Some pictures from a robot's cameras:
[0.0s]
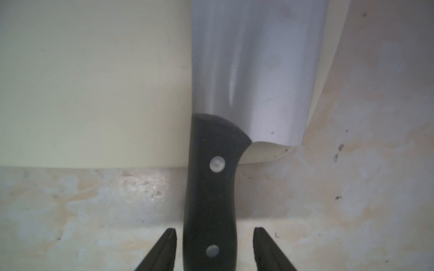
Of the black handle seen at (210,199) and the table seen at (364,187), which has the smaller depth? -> Measured from the camera, the closer of the black handle seen at (210,199) and the table seen at (364,187) is the black handle.
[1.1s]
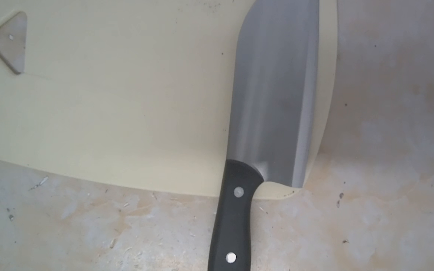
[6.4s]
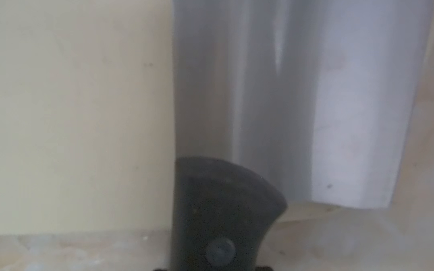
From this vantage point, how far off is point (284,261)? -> From the lens, point (284,261) is about 10.0 centimeters away.
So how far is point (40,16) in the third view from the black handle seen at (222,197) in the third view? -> Straight-line distance, point (40,16) in the third view to the black handle seen at (222,197) in the third view: 6.9 centimeters.
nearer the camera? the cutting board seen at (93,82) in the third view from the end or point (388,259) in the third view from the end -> Depth-wise, of the cutting board seen at (93,82) in the third view from the end and point (388,259) in the third view from the end, the nearer is the cutting board seen at (93,82) in the third view from the end.
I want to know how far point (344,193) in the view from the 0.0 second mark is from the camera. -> The picture puts point (344,193) in the view from the 0.0 second mark at a depth of 10.9 centimeters.
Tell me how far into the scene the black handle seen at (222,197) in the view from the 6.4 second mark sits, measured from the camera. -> Relative to the camera, the black handle seen at (222,197) in the view from the 6.4 second mark sits at a depth of 8.0 centimeters.
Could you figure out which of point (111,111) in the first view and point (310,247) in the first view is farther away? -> Comparing how far point (111,111) in the first view and point (310,247) in the first view are from the camera, the farther is point (310,247) in the first view.
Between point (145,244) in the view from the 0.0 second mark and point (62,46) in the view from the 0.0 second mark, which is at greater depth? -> Out of point (145,244) in the view from the 0.0 second mark and point (62,46) in the view from the 0.0 second mark, the one further from the camera is point (145,244) in the view from the 0.0 second mark.
